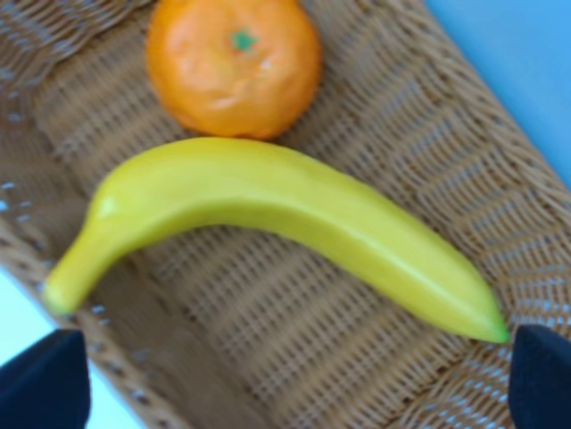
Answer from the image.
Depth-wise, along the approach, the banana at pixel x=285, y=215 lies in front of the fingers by 0.115m.
